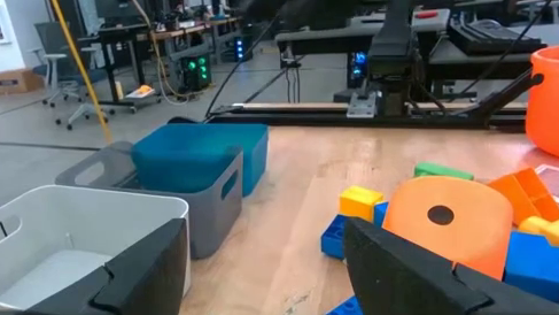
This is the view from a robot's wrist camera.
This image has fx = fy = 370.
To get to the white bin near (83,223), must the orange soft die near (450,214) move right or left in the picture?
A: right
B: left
B
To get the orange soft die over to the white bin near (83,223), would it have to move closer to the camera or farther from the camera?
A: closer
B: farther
B
